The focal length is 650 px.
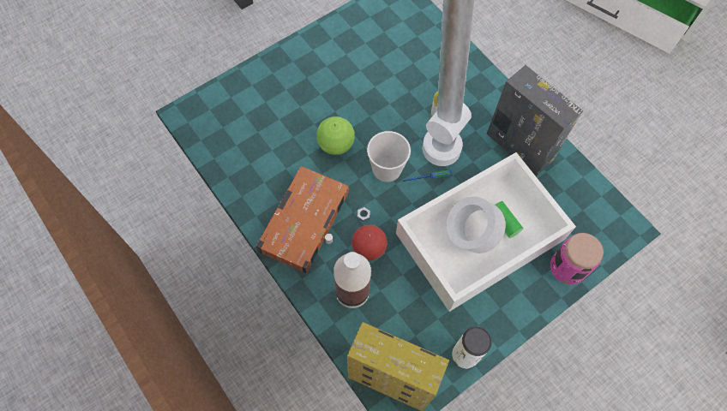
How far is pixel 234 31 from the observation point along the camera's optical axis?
235.1 cm

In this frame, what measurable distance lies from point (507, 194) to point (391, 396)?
19.84 inches

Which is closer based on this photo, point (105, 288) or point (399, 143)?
point (105, 288)

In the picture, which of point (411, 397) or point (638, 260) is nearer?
point (411, 397)

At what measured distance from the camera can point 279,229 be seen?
1345 mm

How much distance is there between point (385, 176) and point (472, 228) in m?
0.22

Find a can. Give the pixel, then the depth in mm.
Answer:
[471,347], 1149 mm

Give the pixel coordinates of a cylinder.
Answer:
(509,221)

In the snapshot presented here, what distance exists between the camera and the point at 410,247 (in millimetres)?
1334

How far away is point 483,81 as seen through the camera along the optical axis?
154.0 cm

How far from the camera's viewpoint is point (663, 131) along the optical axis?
86.80 inches

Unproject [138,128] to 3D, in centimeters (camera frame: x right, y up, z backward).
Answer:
(-75.9, 25.9, -217.9)

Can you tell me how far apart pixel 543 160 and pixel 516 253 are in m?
0.20

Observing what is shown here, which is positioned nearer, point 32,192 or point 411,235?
point 32,192

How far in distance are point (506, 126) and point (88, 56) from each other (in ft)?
5.28

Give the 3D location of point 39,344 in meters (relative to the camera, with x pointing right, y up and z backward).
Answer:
(-0.942, -0.406, -1.882)

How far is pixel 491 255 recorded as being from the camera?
4.456 feet

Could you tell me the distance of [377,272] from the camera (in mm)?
1343

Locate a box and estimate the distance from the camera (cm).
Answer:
(303, 219), 135.5 cm

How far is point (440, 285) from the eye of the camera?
1.27m
